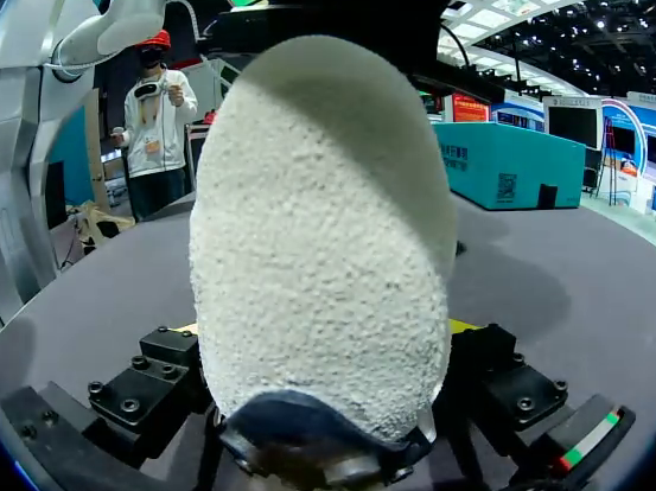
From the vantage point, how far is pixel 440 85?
0.277 feet

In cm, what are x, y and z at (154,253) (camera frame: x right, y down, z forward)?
(-21.3, 1.3, 25.7)

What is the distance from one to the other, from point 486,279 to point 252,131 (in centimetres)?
20.7

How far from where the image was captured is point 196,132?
1.782 m

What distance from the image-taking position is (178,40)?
3307mm

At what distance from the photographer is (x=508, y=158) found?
0.988ft

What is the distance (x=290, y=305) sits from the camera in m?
0.048

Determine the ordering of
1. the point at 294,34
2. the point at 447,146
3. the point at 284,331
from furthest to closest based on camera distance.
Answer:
the point at 447,146 → the point at 294,34 → the point at 284,331

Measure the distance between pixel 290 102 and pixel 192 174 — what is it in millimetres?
2151

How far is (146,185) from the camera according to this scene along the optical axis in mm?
1101

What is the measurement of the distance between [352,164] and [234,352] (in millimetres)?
49

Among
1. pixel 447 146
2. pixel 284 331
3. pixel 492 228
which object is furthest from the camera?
pixel 447 146

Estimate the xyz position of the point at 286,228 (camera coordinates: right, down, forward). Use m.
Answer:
(-0.008, -0.003, 0.050)

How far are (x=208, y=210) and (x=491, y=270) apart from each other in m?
0.224

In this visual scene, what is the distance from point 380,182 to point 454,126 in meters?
0.477

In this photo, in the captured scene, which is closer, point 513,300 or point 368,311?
point 368,311

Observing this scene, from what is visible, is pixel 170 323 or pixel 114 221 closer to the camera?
pixel 170 323

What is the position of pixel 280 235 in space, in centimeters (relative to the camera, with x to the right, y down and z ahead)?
(-0.9, -0.2, 4.9)

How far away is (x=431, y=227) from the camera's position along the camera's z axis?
0.054 m

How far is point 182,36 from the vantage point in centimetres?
327.8

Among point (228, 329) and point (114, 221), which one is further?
point (114, 221)

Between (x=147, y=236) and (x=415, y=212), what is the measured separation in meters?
0.388

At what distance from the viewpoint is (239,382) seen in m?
0.049
